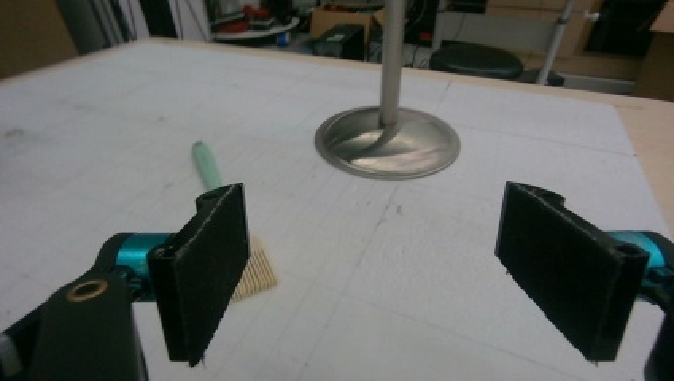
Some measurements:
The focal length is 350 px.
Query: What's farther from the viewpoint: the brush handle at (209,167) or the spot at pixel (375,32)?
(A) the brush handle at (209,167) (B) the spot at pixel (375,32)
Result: B
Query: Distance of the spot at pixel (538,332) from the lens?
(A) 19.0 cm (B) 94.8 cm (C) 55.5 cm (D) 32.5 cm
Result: A
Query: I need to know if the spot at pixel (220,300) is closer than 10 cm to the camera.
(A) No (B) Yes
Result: B
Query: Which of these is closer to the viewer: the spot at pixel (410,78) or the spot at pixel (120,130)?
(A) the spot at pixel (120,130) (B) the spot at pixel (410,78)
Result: A
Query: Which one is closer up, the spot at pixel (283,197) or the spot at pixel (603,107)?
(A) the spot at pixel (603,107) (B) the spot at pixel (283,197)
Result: B
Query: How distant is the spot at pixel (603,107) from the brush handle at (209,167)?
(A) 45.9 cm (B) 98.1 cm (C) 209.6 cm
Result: A
